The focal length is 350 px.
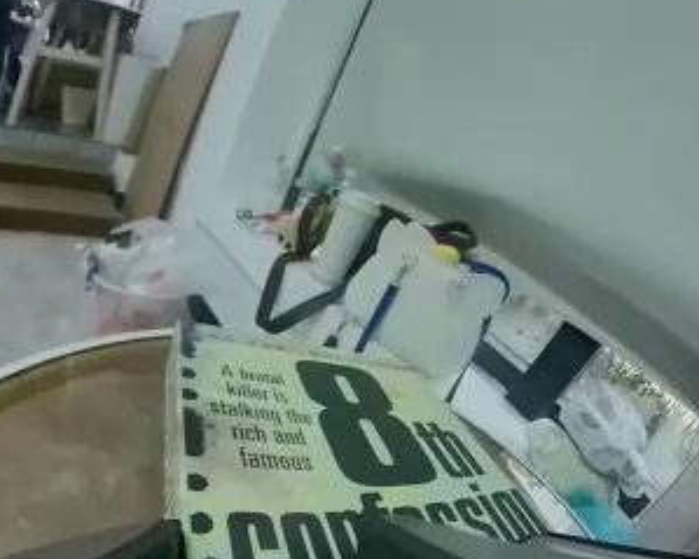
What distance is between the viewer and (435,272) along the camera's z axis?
1.816 feet

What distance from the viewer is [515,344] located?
0.669 metres

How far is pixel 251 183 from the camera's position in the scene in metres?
1.080

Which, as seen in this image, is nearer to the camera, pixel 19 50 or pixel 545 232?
pixel 545 232

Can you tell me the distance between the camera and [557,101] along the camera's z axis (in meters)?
0.624

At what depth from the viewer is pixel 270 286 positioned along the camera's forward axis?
2.456ft

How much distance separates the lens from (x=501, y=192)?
2.234 ft

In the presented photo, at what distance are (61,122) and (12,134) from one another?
761 mm

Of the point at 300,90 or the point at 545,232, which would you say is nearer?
the point at 545,232

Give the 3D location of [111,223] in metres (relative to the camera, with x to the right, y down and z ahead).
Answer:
(-0.991, -0.276, 1.294)

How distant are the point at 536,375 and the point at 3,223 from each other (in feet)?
5.761

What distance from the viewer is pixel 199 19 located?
133.1cm

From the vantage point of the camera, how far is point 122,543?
2.14 inches

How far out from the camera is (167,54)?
1.580m

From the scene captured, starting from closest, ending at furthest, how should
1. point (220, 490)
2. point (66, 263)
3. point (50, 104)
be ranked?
point (220, 490)
point (66, 263)
point (50, 104)

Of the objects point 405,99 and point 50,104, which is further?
point 50,104

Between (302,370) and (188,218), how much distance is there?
3.908 ft

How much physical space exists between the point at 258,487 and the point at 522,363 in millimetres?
672

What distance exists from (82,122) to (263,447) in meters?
2.982

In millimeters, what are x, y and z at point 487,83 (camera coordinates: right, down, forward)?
(301, -417, 730)

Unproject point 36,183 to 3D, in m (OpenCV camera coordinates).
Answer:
(-1.401, -0.517, 1.240)

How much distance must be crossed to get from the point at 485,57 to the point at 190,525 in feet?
3.048

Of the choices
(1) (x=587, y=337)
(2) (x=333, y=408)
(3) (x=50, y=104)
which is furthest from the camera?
(3) (x=50, y=104)
